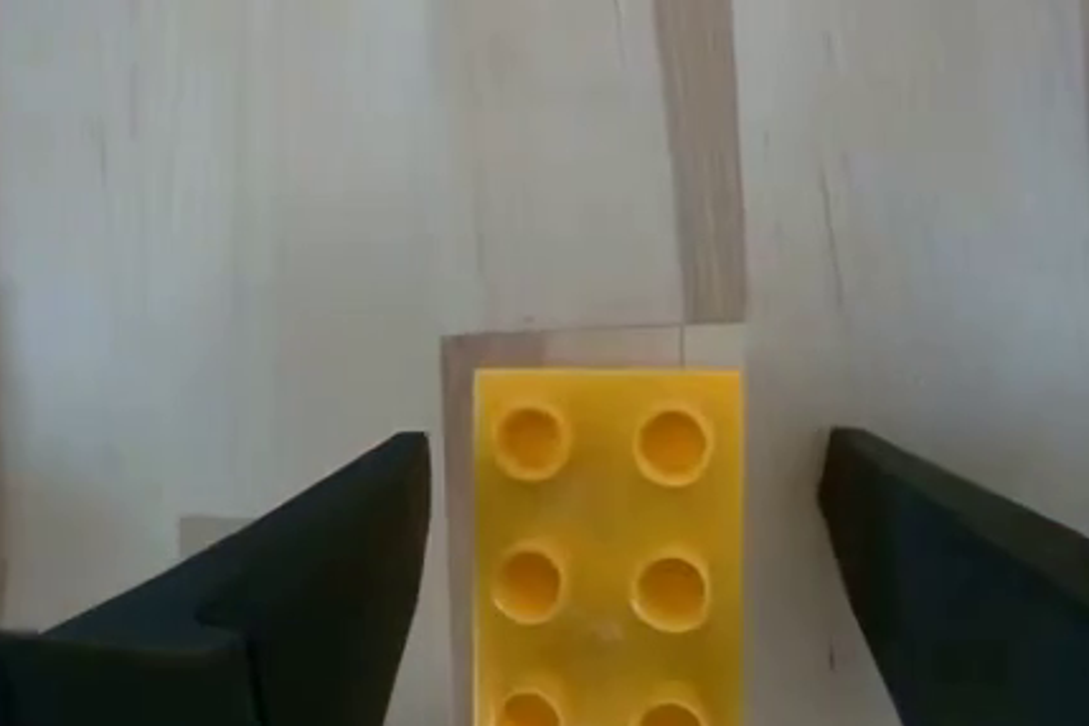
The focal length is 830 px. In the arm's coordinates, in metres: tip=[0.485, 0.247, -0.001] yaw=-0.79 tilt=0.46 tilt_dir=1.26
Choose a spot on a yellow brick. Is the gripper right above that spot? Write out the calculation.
Yellow brick: at (610, 572)
Spot straight below the gripper: (636, 467)
Offset right in the picture ≈ 0.001 m
Offset up in the picture ≈ -0.007 m
Picture right, in the arm's axes = (cos(yaw), sin(yaw)) = (cos(-0.79), sin(-0.79)) = (0.704, -0.710)
Picture up, in the arm's axes = (-sin(yaw), cos(yaw)) = (0.710, 0.704)
Move = offset right × picture right + offset up × picture up = 0.001 × (0.704, -0.710) + (-0.007) × (0.710, 0.704) = (-0.004, -0.006) m
Goal = tip + move = (0.485, 0.247) + (-0.004, -0.006) = (0.481, 0.241) m
Distance to move = √((-0.004)² + (-0.006)²) = 0.007 m
Lined up (within 0.02 m)? 0.007 < 0.02, so yes
